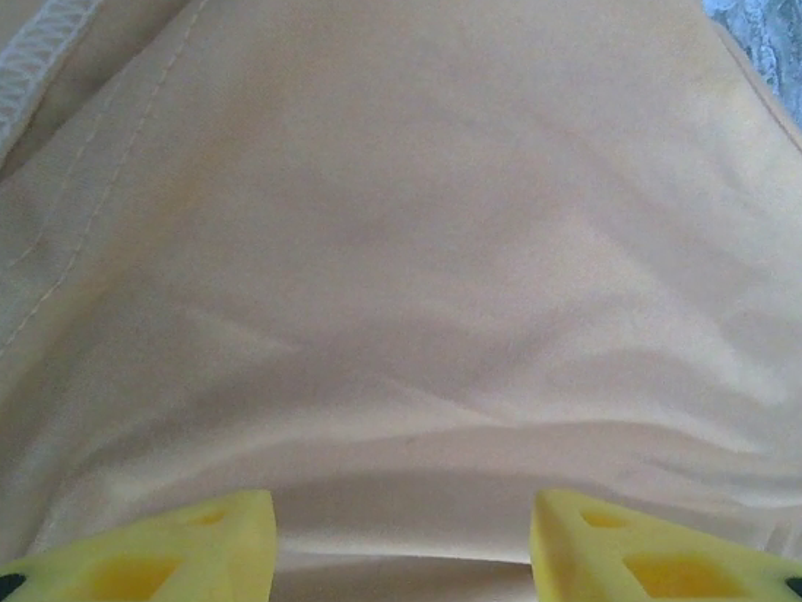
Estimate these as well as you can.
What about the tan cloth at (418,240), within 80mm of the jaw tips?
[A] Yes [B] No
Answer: [A] Yes
